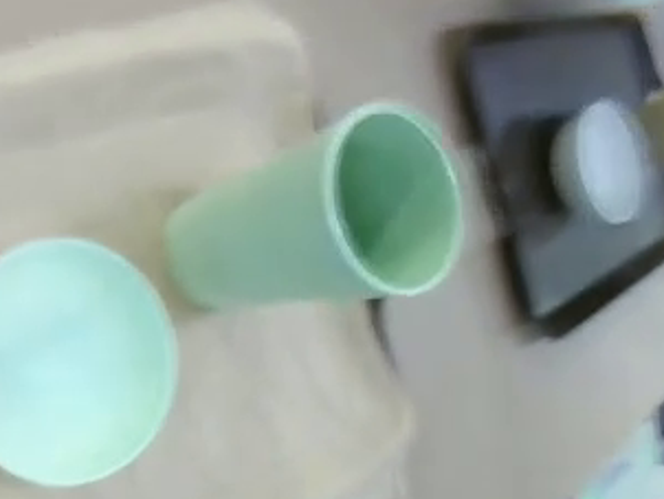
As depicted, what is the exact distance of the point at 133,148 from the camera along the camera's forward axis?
466 mm

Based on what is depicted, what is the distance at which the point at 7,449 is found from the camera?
1.161 ft

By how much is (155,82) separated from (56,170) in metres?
0.088

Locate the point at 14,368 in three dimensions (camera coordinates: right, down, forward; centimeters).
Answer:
(-16.0, 5.5, 37.6)

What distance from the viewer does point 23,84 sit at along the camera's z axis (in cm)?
42.2

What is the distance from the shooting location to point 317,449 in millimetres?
515

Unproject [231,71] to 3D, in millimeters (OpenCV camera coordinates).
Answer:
(-65, -118, 515)

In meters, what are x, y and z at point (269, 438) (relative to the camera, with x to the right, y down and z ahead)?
(-0.040, 0.118, 0.491)

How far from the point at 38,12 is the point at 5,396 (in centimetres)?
23.2

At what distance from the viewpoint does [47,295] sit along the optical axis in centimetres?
39.2

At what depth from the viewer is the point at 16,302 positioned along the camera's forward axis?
1.258 ft

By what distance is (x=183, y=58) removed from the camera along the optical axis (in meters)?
0.493

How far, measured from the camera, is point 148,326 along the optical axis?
0.405 meters

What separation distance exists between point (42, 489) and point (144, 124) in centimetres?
22.1

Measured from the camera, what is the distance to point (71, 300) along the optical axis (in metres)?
0.398
